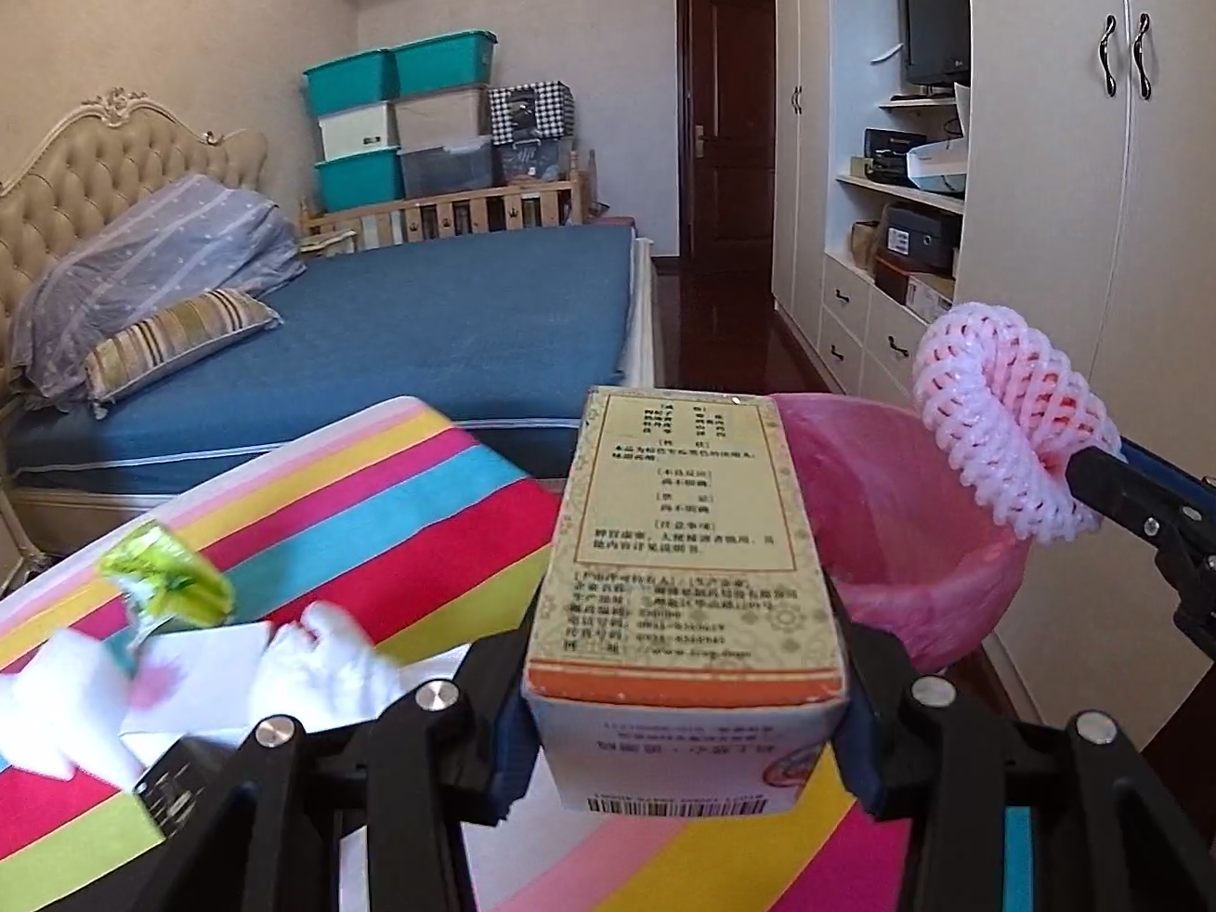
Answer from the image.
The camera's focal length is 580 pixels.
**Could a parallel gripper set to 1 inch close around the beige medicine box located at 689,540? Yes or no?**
no

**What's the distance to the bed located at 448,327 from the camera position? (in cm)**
105.8

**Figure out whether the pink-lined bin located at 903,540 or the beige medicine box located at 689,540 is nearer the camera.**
beige medicine box

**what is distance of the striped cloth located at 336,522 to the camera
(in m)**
0.328

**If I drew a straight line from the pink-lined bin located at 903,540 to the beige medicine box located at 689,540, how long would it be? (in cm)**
37.2

